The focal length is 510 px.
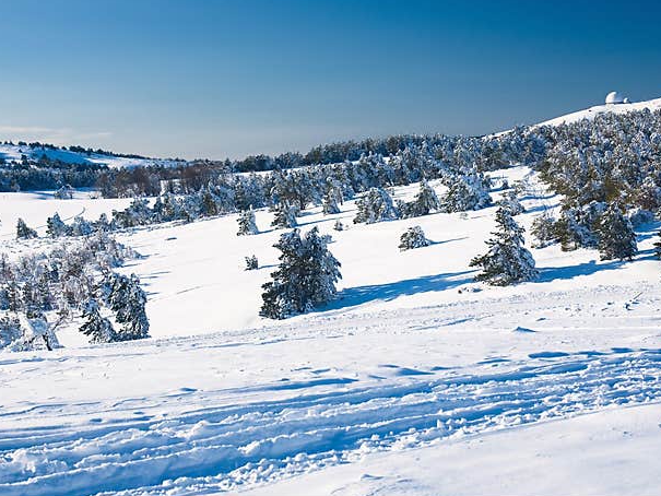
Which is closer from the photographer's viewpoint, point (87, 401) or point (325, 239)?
point (87, 401)

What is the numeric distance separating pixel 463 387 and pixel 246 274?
39.7m

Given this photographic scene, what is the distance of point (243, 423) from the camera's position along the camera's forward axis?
699 centimetres

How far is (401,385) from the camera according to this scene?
8388 millimetres

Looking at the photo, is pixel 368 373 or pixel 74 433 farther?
pixel 368 373

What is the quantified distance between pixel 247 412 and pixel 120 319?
2551 centimetres

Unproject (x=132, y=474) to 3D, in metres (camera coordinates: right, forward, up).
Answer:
(-2.18, 5.82, -2.51)

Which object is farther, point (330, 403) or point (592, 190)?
point (592, 190)

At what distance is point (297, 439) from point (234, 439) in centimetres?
80

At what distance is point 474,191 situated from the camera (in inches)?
2518

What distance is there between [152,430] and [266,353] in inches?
199

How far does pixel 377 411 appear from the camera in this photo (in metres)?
7.25

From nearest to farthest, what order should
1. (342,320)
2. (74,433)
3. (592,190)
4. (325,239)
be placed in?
(74,433)
(342,320)
(325,239)
(592,190)

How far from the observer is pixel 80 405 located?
26.7ft

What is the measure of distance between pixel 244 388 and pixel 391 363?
2975 mm

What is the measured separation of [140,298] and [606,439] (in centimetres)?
2875

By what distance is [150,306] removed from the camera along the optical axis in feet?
137

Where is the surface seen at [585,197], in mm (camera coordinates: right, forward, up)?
(24189, 47157, 4814)

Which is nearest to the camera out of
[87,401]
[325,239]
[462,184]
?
[87,401]

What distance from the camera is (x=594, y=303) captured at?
1739 centimetres

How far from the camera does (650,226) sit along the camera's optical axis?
4047 centimetres

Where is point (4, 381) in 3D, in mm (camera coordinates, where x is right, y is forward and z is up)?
(-6307, 10255, -2593)

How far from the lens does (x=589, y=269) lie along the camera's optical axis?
3092cm
